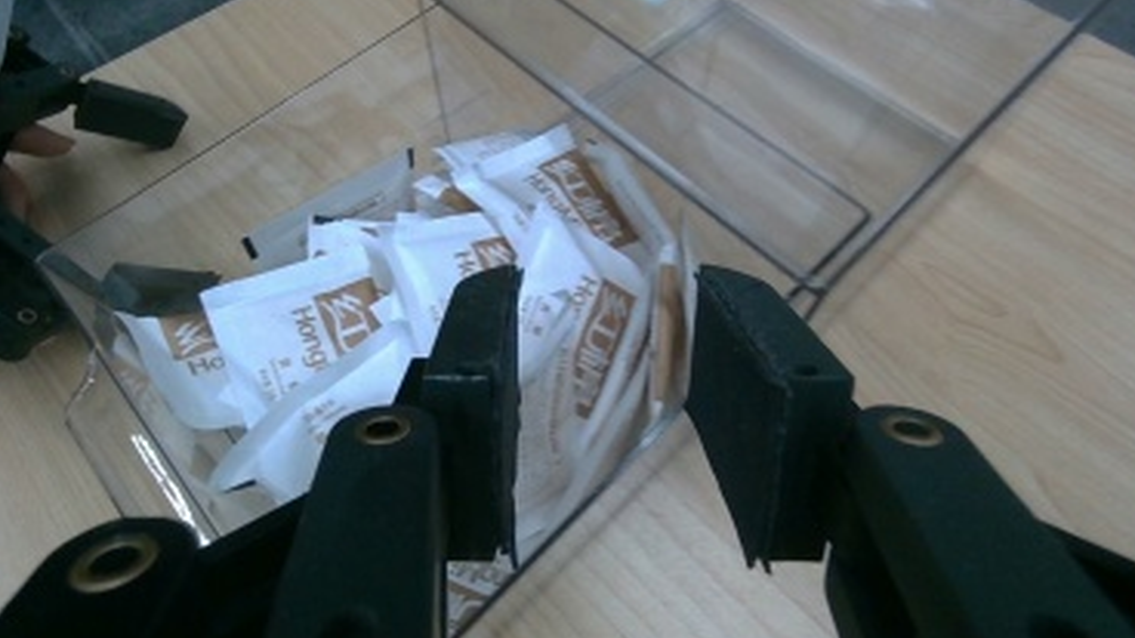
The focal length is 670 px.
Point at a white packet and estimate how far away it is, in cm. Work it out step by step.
Position in the image: (291, 315)
Edge pixels: (226, 357), (376, 301)
Apparent span = sqrt((376 - 226)**2 + (357 - 301)**2) = 160 px
Real span ~ 4.5 cm
Depth = focal length * real span / apparent span = 670 * 4.5 / 160 = 18.8 cm
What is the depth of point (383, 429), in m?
0.07
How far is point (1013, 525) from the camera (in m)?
0.06
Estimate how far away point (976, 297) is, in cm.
27.5
